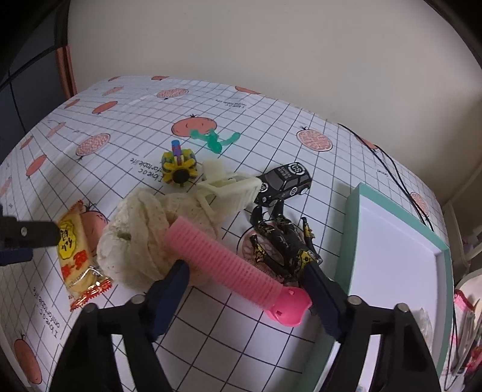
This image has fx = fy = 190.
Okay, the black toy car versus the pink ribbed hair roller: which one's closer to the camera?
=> From the camera's viewpoint, the closer of the black toy car and the pink ribbed hair roller is the pink ribbed hair roller.
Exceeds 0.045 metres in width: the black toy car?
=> nope
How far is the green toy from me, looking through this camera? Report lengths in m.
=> The green toy is at a depth of 0.222 metres.
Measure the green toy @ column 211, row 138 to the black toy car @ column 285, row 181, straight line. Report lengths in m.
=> From the green toy @ column 211, row 138 to the black toy car @ column 285, row 181 it is 0.115 metres.
